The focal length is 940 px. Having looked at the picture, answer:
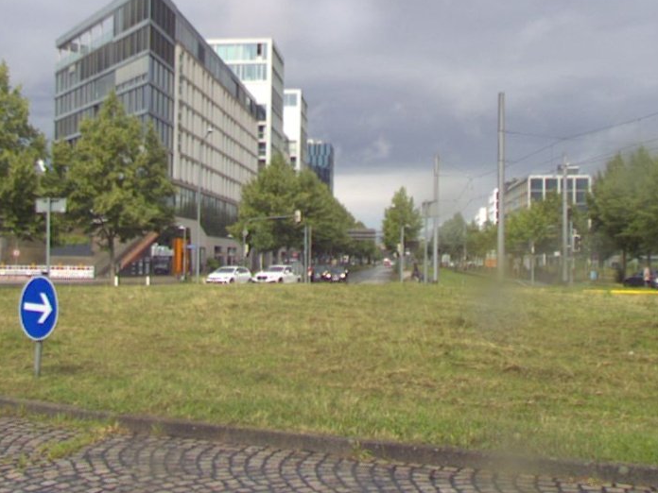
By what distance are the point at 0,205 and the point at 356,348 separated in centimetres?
4681

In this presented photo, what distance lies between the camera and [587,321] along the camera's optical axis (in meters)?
16.2

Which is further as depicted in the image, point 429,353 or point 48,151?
point 48,151

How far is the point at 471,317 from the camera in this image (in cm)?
1678

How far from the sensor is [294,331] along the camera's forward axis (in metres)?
14.0

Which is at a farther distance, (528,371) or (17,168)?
(17,168)

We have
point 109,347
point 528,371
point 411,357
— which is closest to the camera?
point 528,371

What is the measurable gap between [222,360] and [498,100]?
34.2m

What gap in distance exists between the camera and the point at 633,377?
943cm

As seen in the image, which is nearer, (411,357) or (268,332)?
(411,357)

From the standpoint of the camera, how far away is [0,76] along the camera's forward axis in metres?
55.6

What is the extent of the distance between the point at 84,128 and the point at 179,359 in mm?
53307

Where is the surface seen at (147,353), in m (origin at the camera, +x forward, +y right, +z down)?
(10.83, -2.11, 1.20)

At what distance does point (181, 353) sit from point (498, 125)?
33436 mm

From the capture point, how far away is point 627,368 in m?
9.88

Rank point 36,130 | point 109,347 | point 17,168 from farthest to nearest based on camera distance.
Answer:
1. point 36,130
2. point 17,168
3. point 109,347

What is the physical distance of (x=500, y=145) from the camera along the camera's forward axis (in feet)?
139

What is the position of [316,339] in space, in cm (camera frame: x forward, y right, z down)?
(1226, -18, 117)

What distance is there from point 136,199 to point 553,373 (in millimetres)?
53269

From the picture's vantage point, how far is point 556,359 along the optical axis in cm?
1070

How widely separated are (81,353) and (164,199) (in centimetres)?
5129

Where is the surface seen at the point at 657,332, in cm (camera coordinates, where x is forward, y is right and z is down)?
(1408, 470, 120)

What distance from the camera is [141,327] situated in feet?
48.9
